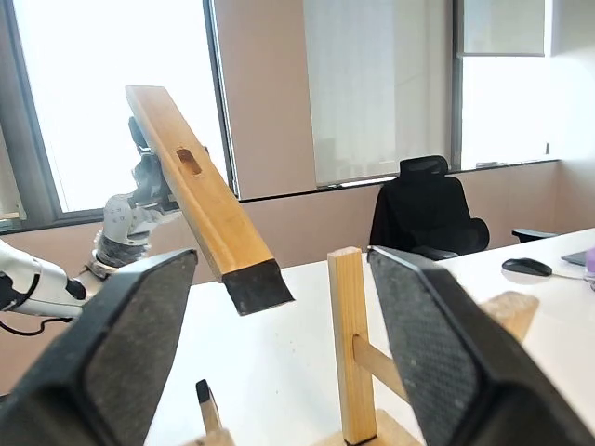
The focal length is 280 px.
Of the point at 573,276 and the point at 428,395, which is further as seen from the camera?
the point at 573,276

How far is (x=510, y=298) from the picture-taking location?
16.2 centimetres

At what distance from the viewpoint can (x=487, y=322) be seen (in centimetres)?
6.1

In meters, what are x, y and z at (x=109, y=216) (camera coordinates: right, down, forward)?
(-0.261, -0.032, 0.405)

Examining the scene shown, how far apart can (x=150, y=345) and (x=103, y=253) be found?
16.93 inches

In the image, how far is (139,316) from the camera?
0.069 metres

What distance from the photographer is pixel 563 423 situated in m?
0.042

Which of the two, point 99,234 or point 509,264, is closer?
point 99,234

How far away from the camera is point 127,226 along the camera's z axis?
40.2cm

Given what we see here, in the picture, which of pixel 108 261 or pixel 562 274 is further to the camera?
pixel 562 274

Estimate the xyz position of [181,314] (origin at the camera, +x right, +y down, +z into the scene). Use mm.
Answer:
(-36, 25, 92)

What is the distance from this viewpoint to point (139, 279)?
72 millimetres

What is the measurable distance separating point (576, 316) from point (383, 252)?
0.672m

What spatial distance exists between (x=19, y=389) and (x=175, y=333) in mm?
42

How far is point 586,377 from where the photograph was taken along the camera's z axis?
380 mm

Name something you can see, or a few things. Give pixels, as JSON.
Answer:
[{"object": "upright leg", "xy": [349, 343]}, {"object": "crossbar", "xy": [380, 362]}, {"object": "slotted leg", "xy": [200, 200]}]

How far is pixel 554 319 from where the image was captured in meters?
0.522

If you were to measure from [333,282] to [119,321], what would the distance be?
233 mm
